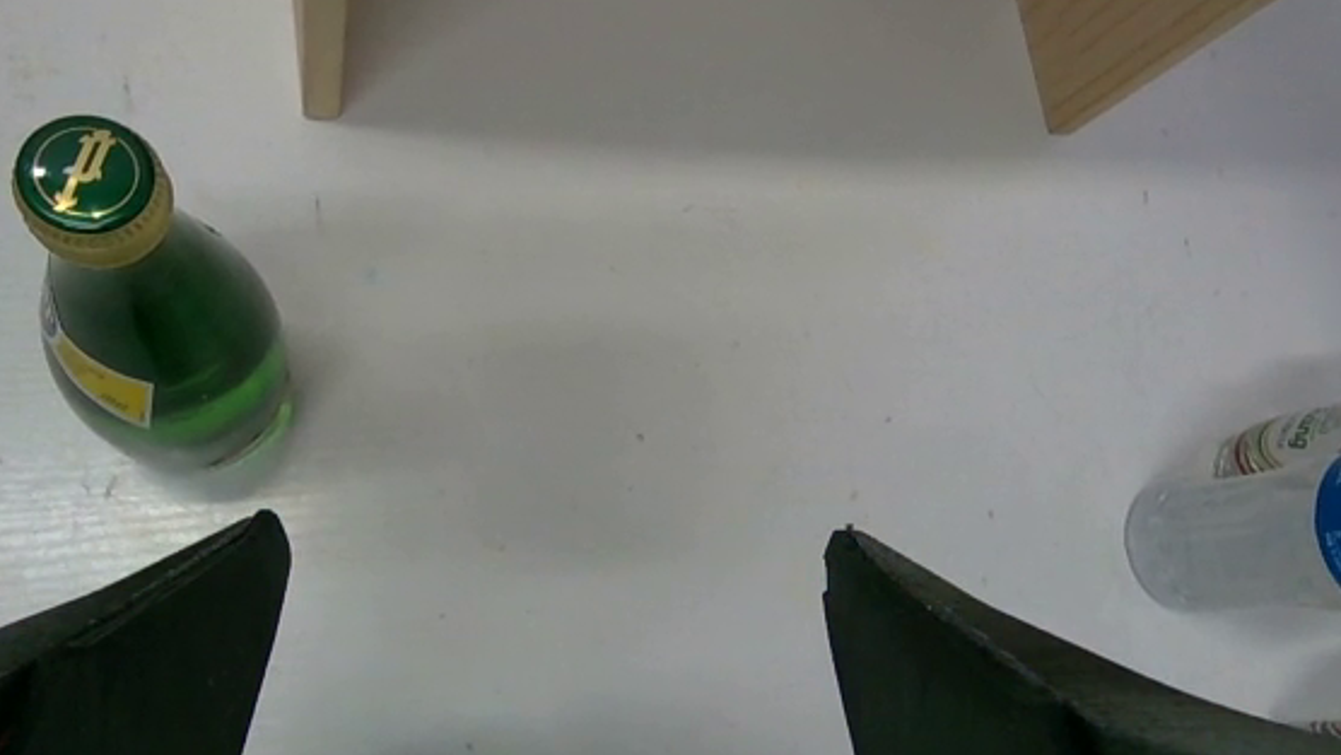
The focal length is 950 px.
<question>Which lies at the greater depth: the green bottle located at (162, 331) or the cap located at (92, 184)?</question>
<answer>Farther: the green bottle</answer>
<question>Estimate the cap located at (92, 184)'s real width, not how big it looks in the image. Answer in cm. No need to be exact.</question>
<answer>My estimate is 3 centimetres.</answer>
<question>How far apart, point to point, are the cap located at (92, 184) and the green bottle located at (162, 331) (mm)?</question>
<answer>The distance is about 57 millimetres.</answer>
